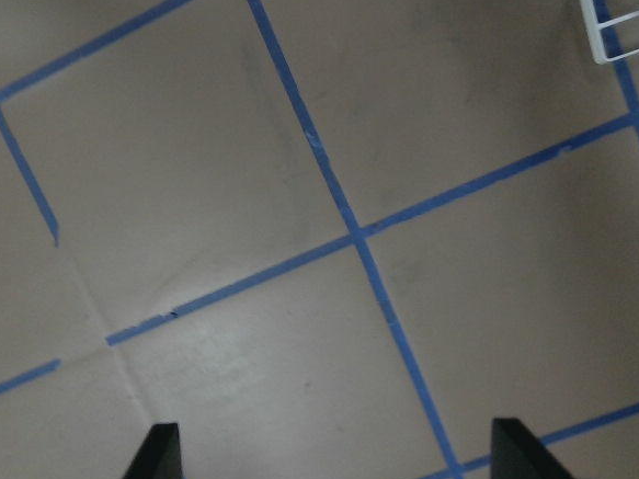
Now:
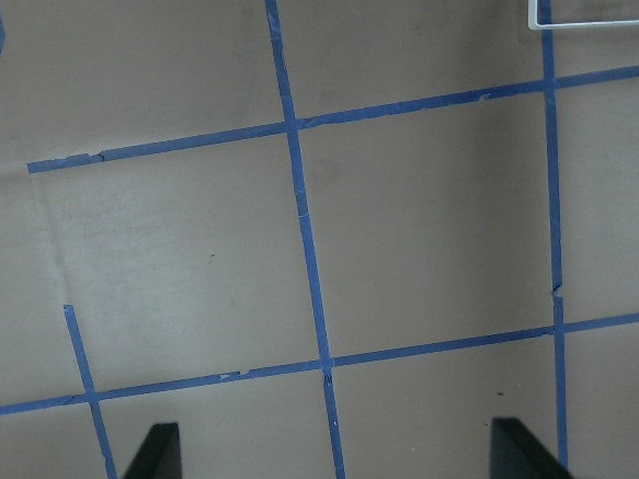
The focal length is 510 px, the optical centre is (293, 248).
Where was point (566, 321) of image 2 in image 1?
out of view
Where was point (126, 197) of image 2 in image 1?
[207, 347]
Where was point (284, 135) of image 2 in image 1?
[352, 247]
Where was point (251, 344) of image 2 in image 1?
[370, 467]
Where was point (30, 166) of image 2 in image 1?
[108, 339]
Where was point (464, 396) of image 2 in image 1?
[624, 475]
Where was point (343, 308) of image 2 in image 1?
[461, 410]
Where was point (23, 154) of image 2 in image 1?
[100, 329]
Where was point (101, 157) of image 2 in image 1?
[173, 314]
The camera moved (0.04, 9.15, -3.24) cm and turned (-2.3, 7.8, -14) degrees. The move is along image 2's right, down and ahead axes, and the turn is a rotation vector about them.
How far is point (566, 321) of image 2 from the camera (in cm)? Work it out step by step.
Same point in image 1: out of view, so can't triangulate
Depth by eye ≈ 51.4 cm
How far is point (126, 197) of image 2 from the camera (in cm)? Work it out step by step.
Same point in image 1: (207, 347)
Lens distortion: small
Corrected for the turn = (207, 347) rotated by (2.3, -7.8, 14) degrees = (115, 296)
Disparity in y = 296 - 197 = 99 px
Pixels from centre = 296 - 248 = 48 px
Depth = (focal length * move down - pixels from centre * move ahead) / disparity = (510 * 9.15 - 48 * (-3.24)) / 99 = (4666.5 - (-155.52)) / 99 = 4822.02 / 99 = 48.7 cm
